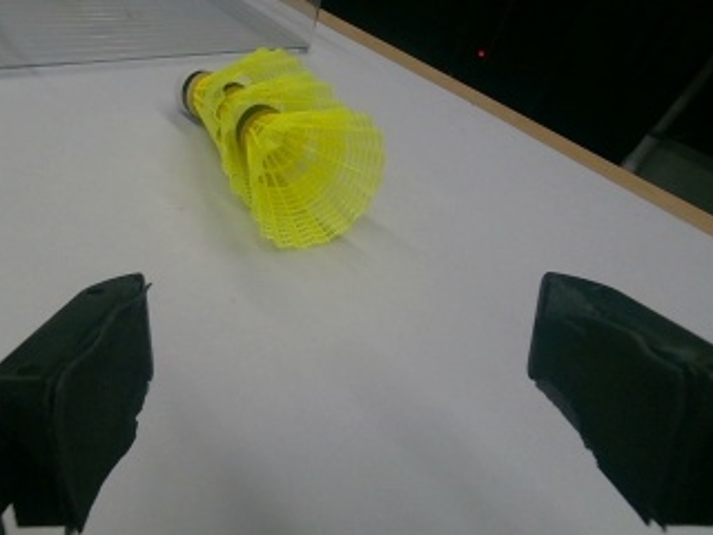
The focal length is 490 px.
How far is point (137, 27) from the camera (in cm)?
37.1
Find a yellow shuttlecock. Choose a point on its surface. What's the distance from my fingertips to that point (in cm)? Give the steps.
Where the fingertips would meet: at (335, 295), depth ≈ 11.2 cm
Yellow shuttlecock: at (313, 150), depth ≈ 22.3 cm
Ahead = object depth - fingertip depth = 22.3 - 11.2 = 11.1 cm
Right of the fingertips ≈ -0.2 cm
Down from the fingertips ≈ -6.0 cm
Total distance = √(ahead² + right² + down²) = √(11.1² + (-0.2)² + (-6.0)²) = 12.6 cm
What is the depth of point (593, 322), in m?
0.077
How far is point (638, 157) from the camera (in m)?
1.403
